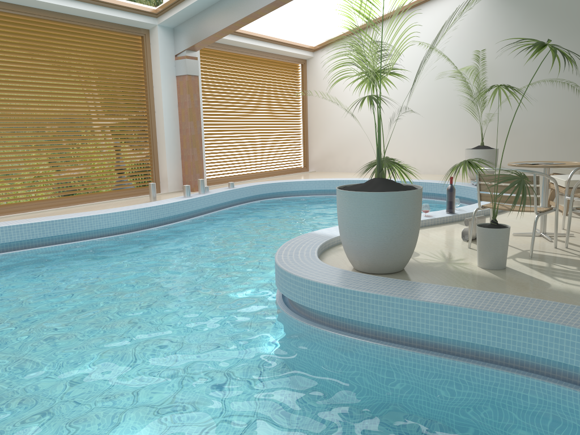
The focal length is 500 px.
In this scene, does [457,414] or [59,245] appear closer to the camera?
[457,414]

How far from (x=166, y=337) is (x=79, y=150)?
615 cm

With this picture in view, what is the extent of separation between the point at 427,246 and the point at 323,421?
2.69 metres

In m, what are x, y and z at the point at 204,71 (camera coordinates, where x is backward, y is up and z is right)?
(-10.78, 3.13, -1.83)

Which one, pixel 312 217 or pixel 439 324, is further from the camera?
pixel 312 217

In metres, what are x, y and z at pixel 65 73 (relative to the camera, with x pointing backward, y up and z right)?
(-8.21, 2.36, -3.67)

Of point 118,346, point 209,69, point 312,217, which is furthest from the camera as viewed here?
point 209,69

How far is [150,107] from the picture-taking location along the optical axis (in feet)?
30.7

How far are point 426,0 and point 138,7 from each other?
652cm

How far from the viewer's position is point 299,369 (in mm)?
2873

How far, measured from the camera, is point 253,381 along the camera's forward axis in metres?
2.75

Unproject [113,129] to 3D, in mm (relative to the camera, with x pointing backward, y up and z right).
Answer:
(-9039, 1585, -3175)

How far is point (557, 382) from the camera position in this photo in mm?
2632

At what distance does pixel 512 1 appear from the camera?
34.6 feet

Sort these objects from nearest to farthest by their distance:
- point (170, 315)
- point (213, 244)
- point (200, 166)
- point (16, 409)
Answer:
point (16, 409) < point (170, 315) < point (213, 244) < point (200, 166)

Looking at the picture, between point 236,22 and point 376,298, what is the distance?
678 centimetres

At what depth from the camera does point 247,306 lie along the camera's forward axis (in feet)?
12.9

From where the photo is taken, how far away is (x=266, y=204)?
379 inches

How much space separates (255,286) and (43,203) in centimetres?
492

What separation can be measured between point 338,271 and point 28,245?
4.46 m

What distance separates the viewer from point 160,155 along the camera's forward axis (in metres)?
9.53

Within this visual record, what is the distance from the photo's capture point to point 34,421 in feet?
7.93

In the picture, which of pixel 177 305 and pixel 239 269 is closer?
pixel 177 305
